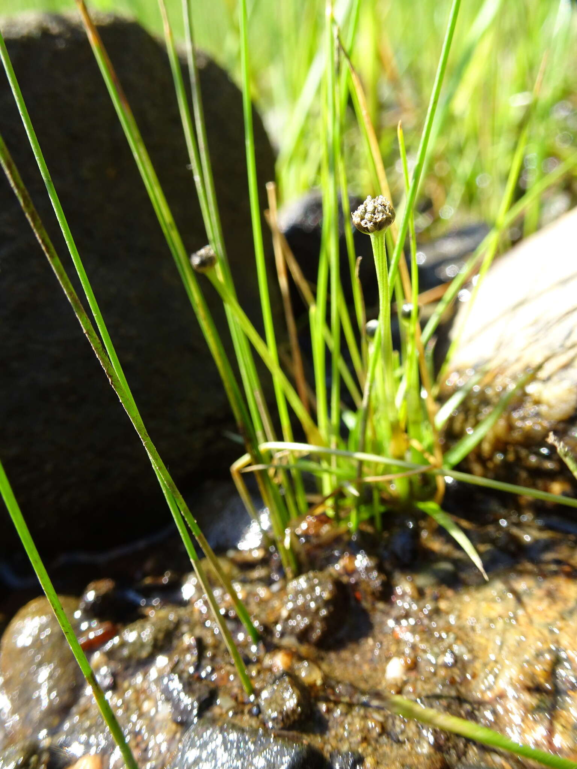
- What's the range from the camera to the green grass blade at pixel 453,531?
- Estimated at 95 mm.
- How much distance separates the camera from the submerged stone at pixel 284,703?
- I'd say 85 mm.
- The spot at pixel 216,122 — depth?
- 138 mm from the camera.
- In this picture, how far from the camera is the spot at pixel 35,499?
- 117 mm from the camera.
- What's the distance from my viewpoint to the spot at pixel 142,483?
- I'd estimate 124 mm.
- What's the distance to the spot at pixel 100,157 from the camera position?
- Maybe 120 mm.
